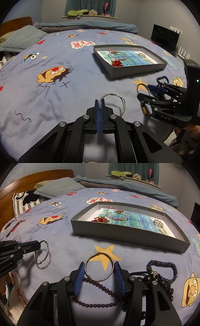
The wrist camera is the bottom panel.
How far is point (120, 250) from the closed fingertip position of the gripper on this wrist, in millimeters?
46

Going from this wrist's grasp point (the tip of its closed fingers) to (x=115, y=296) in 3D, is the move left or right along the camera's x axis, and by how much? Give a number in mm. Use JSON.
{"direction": "right", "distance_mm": 22}

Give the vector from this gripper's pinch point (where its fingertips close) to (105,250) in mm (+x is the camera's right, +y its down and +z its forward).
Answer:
(11, -28, 7)

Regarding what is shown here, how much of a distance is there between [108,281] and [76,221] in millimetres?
122

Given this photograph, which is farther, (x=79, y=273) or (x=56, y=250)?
(x=56, y=250)

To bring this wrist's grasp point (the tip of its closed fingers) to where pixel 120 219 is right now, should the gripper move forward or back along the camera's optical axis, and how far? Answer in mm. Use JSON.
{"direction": "forward", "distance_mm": 82}

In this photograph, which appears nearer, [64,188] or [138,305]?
[138,305]

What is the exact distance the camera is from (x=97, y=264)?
0.123 metres

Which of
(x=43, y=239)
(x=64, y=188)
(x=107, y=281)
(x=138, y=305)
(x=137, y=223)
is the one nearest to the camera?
(x=138, y=305)

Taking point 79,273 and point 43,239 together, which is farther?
point 43,239

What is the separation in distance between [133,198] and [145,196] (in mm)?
481

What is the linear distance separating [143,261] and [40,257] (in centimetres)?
20.3

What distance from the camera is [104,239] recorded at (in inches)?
5.98

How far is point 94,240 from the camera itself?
0.153 metres

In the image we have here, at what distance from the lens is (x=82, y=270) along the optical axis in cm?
10.1

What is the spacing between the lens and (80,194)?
567mm

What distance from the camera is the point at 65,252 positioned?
0.450 ft

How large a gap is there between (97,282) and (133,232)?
0.328ft

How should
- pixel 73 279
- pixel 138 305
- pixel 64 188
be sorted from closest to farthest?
pixel 138 305, pixel 73 279, pixel 64 188

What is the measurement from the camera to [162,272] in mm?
94

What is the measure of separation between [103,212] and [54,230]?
176 mm

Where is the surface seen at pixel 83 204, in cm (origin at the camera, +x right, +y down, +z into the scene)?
(-7.9, -21.0, 35.2)

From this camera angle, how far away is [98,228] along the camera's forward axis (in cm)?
13.9

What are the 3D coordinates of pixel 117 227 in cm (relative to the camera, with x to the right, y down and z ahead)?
(3.0, -3.0, 12.5)

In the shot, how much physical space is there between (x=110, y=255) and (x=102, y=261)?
1.8 cm

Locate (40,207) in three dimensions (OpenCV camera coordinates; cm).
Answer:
(-45.4, -28.8, 41.3)

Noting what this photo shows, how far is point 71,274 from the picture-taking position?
0.089m
